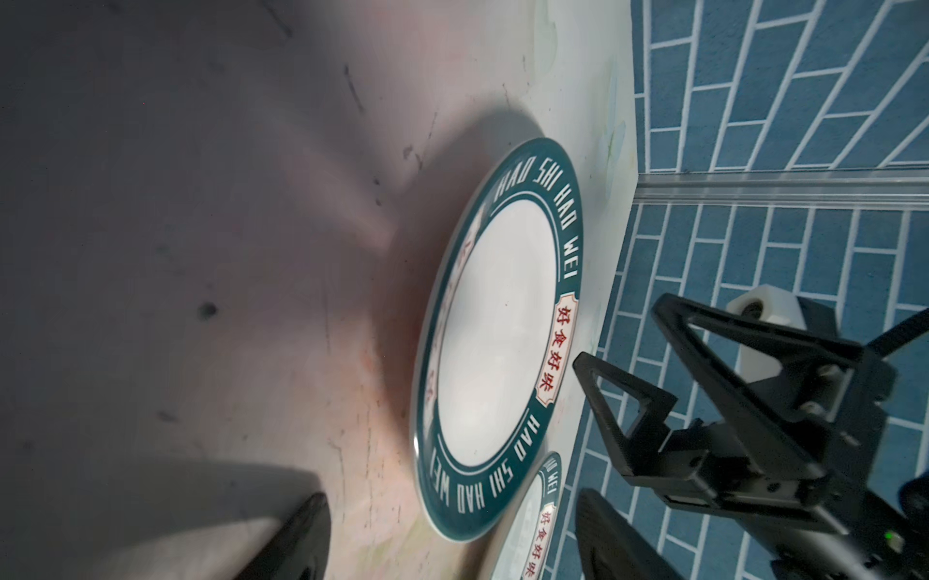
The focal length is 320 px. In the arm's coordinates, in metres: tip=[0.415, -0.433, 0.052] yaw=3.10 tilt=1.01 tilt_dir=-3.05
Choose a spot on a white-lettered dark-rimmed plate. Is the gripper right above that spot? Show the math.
White-lettered dark-rimmed plate: pixel (498, 325)
Going straight down, the gripper lands at: (380, 444)
Offset right in the image ≈ 0.074 m
Offset up in the image ≈ 0.015 m
Image right, in the arm's axes = (cos(yaw), sin(yaw)) = (cos(3.10), sin(3.10)) = (-0.999, 0.042)
Image up, in the arm's axes = (-sin(yaw), cos(yaw)) = (-0.042, -0.999)
Move = offset right × image right + offset up × image up = 0.074 × (-0.999, 0.042) + 0.015 × (-0.042, -0.999) = (-0.075, -0.012) m
Goal = tip + move = (0.415, -0.433) + (-0.075, -0.012) = (0.340, -0.445) m
Length of the move = √((-0.075)² + (-0.012)²) = 0.076 m
Lined up (within 0.02 m)? 0.076 ≥ 0.02, so no
